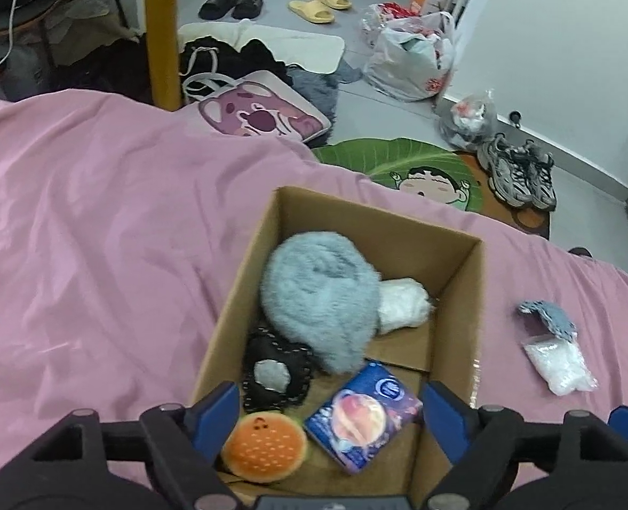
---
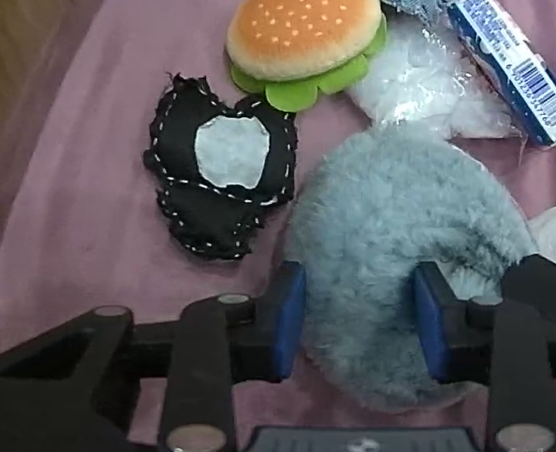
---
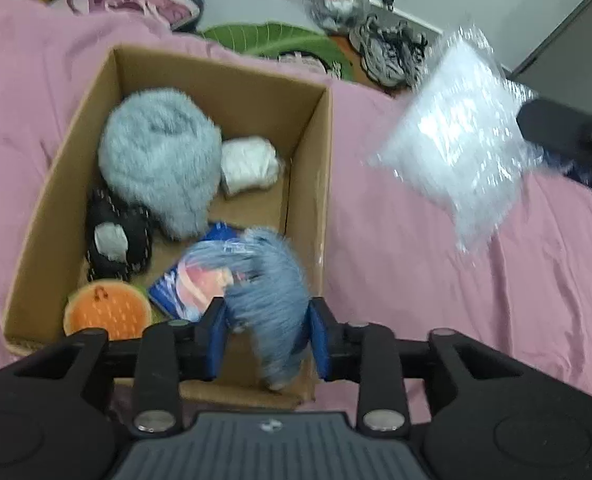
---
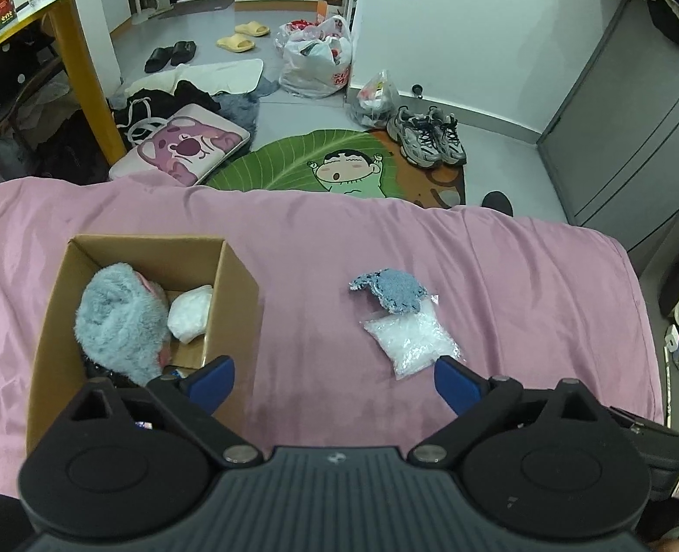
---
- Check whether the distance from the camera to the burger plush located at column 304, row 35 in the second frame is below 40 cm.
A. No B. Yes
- B
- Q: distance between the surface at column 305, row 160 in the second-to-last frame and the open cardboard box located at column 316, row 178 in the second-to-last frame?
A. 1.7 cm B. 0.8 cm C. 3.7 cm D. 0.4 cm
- C
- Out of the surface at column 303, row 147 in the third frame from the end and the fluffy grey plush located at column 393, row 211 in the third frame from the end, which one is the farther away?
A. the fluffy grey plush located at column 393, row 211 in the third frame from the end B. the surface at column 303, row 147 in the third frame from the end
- B
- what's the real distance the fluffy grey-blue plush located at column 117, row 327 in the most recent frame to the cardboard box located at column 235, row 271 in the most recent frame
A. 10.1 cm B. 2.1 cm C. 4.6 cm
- A
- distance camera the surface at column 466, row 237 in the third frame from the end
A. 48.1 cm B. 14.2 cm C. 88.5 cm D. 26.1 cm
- B
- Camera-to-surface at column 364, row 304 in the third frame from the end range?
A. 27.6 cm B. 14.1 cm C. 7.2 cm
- B
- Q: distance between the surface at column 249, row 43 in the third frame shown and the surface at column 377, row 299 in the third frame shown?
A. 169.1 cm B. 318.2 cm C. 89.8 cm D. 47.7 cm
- C
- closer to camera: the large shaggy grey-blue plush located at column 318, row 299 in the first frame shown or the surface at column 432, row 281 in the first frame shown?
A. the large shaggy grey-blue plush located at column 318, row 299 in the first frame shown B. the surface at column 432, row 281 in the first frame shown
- A
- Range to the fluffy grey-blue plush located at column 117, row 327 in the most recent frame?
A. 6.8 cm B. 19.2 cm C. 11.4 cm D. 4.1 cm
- B
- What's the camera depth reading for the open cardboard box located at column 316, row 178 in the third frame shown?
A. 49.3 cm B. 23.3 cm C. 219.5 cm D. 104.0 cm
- B
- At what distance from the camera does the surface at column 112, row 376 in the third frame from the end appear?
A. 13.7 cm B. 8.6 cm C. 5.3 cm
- B
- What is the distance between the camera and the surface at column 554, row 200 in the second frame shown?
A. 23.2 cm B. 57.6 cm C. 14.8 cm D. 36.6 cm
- A
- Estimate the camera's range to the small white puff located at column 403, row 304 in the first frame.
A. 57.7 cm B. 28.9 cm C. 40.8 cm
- B
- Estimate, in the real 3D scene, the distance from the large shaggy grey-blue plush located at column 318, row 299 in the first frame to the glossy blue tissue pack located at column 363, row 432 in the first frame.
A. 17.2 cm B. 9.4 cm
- B
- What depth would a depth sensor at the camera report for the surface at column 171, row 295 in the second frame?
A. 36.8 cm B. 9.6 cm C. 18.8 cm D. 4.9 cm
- C
